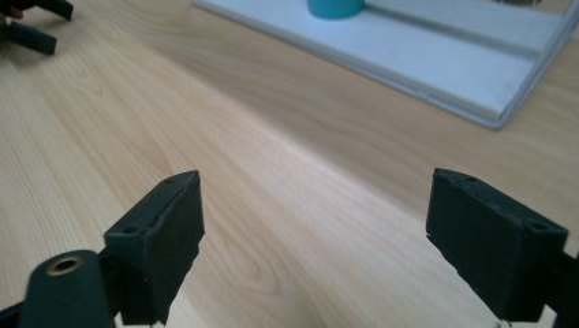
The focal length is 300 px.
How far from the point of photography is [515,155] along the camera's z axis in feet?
0.650

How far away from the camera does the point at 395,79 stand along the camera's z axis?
0.246m

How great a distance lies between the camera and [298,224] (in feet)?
0.598

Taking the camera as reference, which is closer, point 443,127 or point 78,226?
point 78,226

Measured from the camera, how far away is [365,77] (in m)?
0.264

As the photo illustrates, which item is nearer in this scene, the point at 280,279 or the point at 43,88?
the point at 280,279

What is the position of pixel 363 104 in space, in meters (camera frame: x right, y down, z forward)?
(0.062, -0.049, 0.243)

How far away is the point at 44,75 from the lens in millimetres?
324

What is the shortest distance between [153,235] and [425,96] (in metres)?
0.230

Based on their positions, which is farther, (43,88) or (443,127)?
(43,88)

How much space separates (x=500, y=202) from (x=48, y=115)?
351mm

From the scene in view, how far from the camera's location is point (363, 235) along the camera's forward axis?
17.4 centimetres

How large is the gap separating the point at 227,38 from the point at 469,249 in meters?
0.323

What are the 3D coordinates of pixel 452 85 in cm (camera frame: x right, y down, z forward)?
(12.6, -6.1, 22.5)

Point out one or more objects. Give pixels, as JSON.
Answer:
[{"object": "teal cup", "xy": [333, 6]}]

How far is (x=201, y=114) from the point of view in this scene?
25.6 centimetres

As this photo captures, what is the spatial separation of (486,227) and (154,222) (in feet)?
0.263

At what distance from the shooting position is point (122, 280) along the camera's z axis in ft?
0.209
